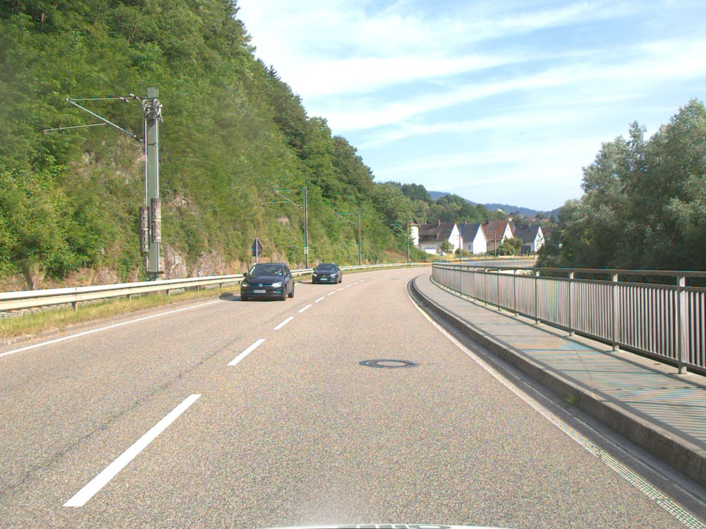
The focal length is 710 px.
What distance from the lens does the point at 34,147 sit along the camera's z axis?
35276mm

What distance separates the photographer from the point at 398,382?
9272mm

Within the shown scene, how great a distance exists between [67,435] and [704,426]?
18.0ft

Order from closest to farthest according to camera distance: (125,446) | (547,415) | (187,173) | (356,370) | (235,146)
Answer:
(125,446) → (547,415) → (356,370) → (187,173) → (235,146)

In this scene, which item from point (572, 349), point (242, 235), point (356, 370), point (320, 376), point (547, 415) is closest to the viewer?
point (547, 415)

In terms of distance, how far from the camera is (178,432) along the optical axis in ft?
21.0

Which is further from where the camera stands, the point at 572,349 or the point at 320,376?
the point at 572,349

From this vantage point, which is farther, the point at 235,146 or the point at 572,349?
the point at 235,146

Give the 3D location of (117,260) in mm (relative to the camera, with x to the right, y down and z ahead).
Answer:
(-13656, -236, 41278)

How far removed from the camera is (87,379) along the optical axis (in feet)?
30.1

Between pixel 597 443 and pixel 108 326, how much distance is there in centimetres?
1272

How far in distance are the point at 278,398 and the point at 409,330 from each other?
877 centimetres

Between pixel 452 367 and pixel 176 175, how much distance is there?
4623cm

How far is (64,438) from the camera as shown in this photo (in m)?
6.15

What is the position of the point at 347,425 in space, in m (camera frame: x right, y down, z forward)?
(-0.05, 1.44, 6.70)

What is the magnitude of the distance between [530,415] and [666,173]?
50.8m

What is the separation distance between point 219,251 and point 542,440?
180 feet

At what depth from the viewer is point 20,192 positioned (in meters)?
31.6

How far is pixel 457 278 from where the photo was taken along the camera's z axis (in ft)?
100

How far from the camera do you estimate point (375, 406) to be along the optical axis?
7.74 metres

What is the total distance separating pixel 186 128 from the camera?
5586 centimetres

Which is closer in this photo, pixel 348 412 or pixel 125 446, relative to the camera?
pixel 125 446

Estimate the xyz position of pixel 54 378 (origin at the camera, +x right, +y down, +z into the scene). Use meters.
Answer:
(-3.87, 1.40, 9.25)
